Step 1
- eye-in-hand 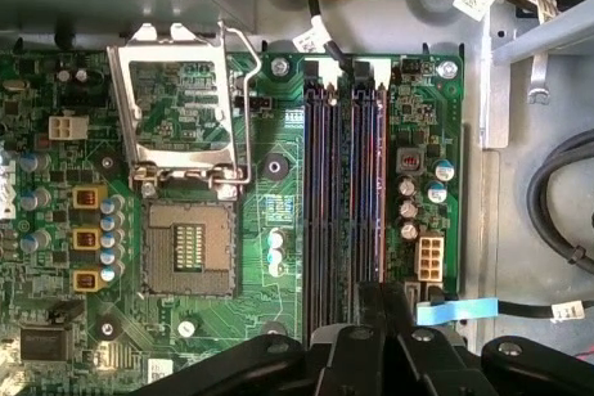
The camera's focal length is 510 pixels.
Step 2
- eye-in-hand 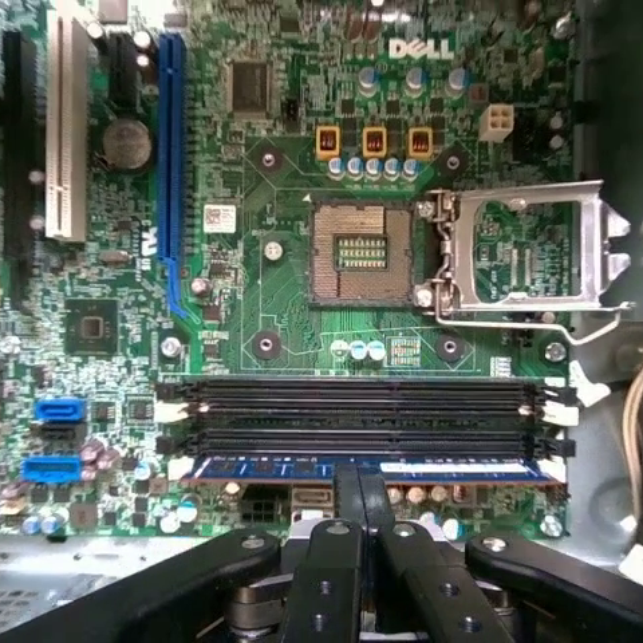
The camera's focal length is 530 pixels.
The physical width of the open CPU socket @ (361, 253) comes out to 4.0 centimeters.
